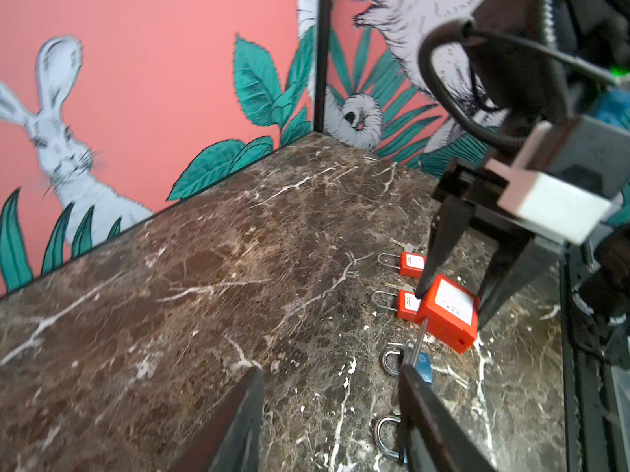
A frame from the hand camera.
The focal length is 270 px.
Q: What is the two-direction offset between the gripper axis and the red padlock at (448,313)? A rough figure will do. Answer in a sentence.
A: You'd move 0.09 m right and 0.05 m down.
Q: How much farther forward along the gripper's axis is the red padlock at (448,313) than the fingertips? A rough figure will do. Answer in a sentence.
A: I'd say 0.08 m.
